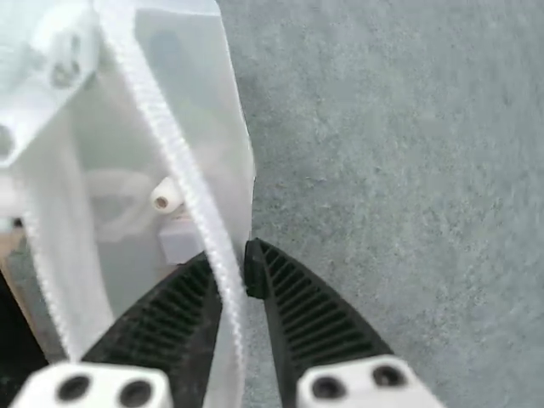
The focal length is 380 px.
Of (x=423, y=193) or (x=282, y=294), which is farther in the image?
(x=423, y=193)

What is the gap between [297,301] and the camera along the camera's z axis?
10.5 centimetres

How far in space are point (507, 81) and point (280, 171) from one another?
224 millimetres

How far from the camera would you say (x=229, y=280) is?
12.2cm

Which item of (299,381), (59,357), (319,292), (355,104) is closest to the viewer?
(299,381)

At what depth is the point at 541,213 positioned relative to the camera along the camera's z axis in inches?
13.90

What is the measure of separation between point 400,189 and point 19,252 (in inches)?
11.49

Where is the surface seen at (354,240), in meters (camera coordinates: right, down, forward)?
(0.072, 0.034, 0.316)

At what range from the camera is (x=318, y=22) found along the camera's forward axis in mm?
310

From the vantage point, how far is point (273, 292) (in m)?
0.11

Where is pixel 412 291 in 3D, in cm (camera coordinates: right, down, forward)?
(12.3, 7.7, 32.7)

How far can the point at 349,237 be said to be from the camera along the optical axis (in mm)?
315

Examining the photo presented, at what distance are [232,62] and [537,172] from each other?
0.29 m

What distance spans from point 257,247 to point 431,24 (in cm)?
29.5

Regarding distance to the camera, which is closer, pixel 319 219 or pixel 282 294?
pixel 282 294

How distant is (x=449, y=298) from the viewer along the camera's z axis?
0.33 meters

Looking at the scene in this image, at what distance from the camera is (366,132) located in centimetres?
31.9
